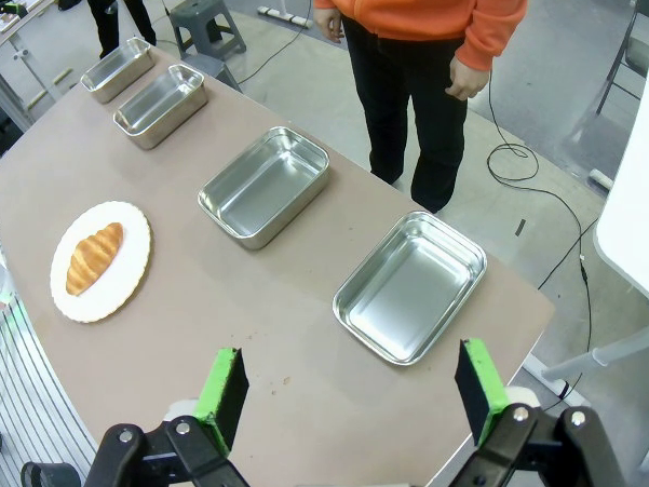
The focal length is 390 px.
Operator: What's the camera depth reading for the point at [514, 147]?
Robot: Roughly 165 centimetres.
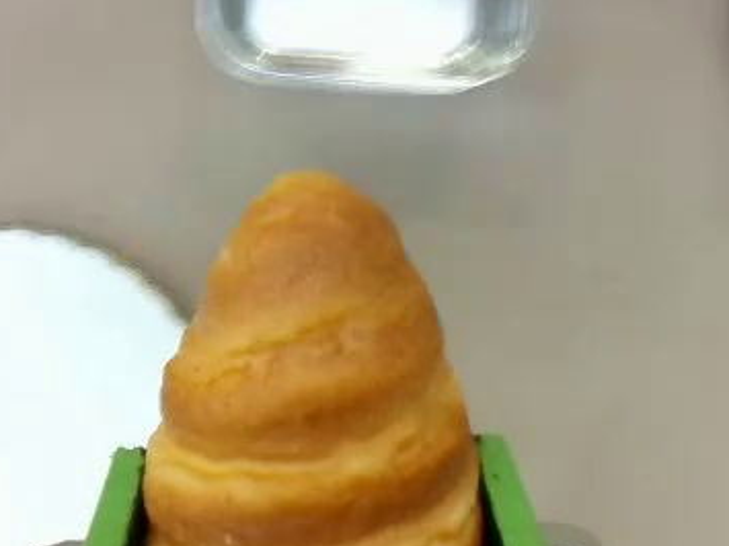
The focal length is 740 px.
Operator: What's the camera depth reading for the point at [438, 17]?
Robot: Roughly 33 centimetres.
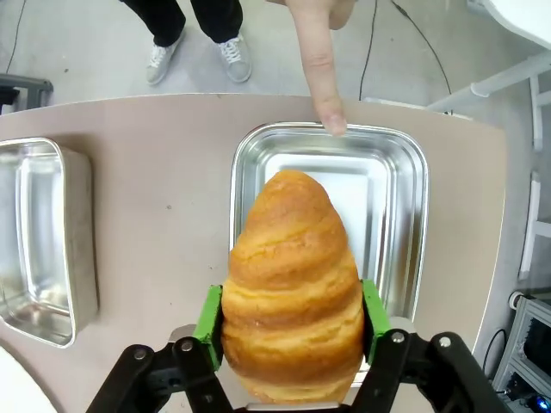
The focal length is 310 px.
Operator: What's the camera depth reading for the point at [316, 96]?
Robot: Roughly 17 centimetres.
